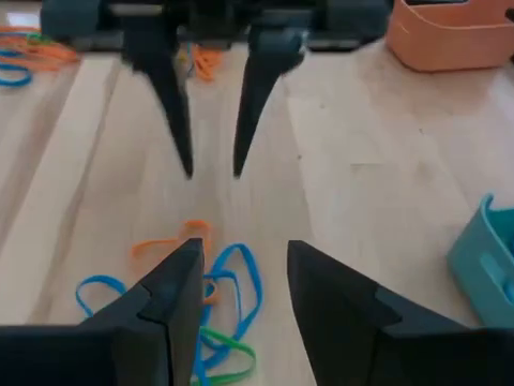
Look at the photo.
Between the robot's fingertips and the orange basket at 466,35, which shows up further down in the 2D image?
the robot's fingertips
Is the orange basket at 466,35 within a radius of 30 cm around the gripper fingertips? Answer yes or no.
no
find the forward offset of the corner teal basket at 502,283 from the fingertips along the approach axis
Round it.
8 cm
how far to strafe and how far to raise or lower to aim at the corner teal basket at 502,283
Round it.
right: 16 cm, down: 7 cm
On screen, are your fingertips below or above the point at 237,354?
above
